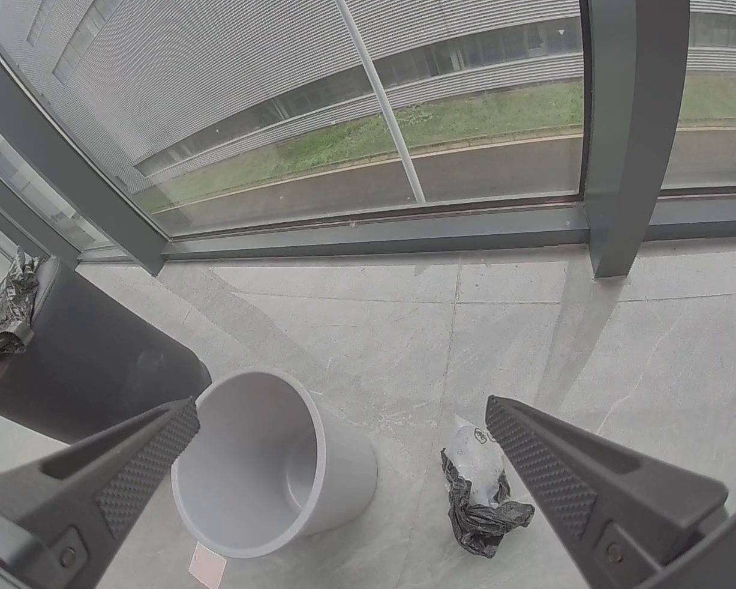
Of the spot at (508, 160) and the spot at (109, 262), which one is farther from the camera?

the spot at (109, 262)

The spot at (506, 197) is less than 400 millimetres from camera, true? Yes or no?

no

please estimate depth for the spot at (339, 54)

410 millimetres

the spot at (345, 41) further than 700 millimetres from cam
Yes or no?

no

